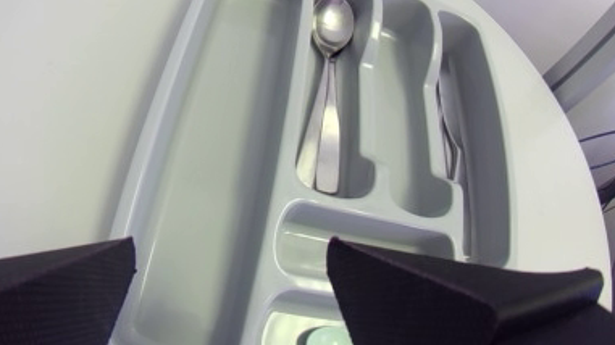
Less than 600 mm from the camera: is that where the spoon near (330, 91) is? Reply YES or NO.
YES
Less than 560 mm from the camera: is that where pixel (150, 42) is? Reply YES or NO.
YES
Less than 760 mm from the camera: is that where pixel (504, 113) is? Reply YES or NO.
YES
